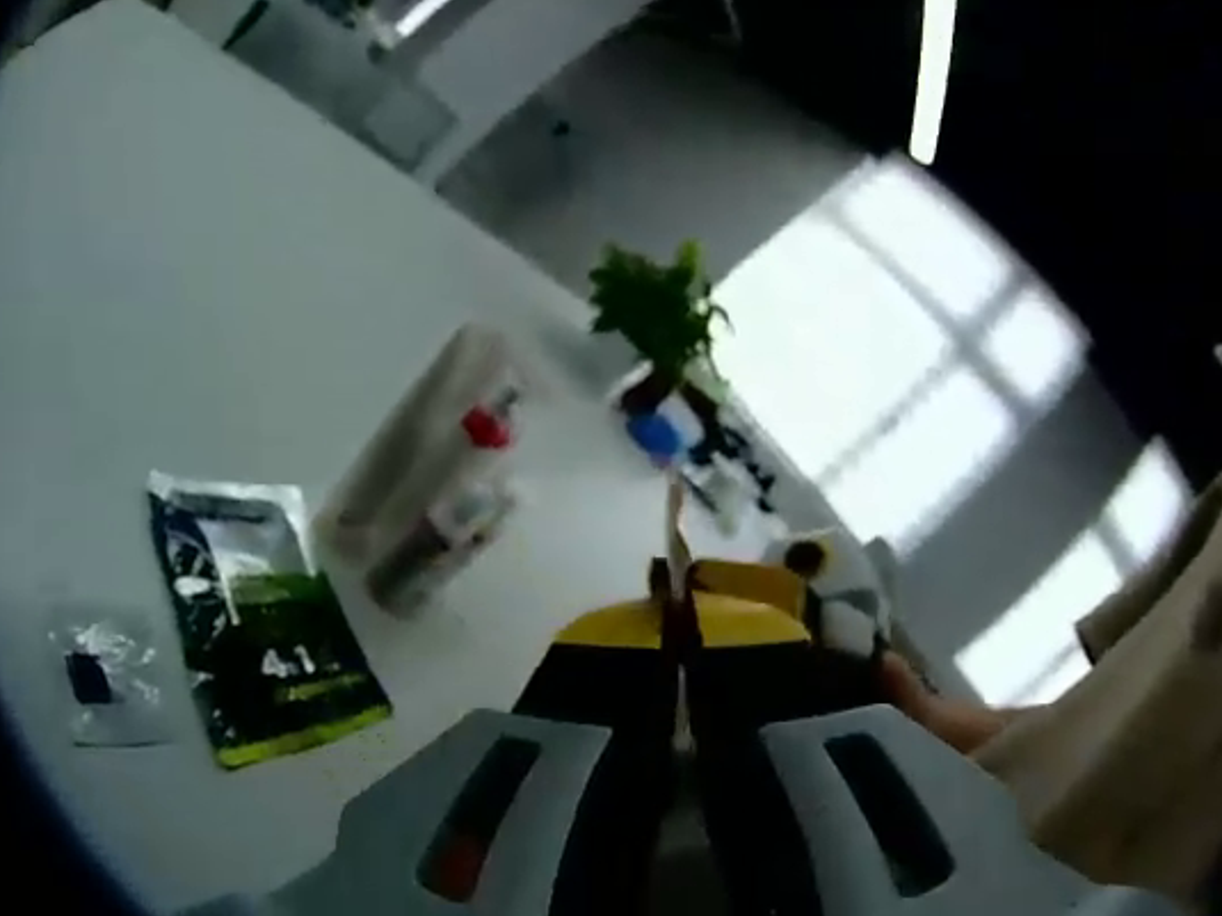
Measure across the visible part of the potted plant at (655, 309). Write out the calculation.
True size ≈ 33.3 cm
Edges: (634, 253), (683, 384)
Size in pixels = sqrt((683 - 634)^2 + (384 - 253)^2) = 140 px
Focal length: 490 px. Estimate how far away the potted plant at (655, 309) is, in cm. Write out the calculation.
Depth = focal length * true size / size in pixels = 490 * 33.3 / 140 = 116.5 cm
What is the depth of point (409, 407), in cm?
22.1
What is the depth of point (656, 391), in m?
1.156
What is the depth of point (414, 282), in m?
0.641
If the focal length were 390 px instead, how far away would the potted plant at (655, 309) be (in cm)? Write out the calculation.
Depth = focal length * true size / size in pixels = 390 * 33.3 / 140 = 92.8 cm
